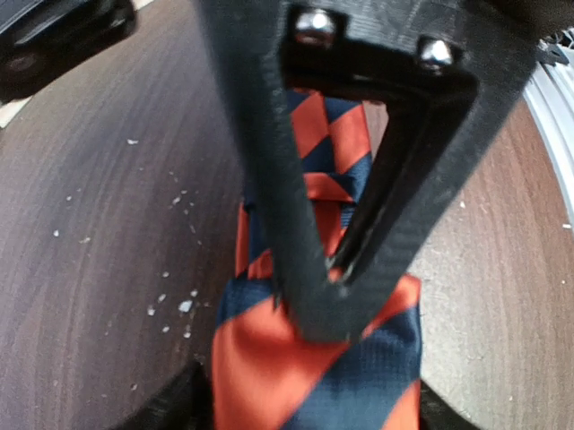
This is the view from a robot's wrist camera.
To aim at the fabric at pixel [275, 380], must I shift up or down in what my camera sees?
Answer:
up
Tell me the sideways distance I'd have to cover to line up with the fabric at pixel [275, 380]. Measure in millimeters.
Answer:
5 to the left
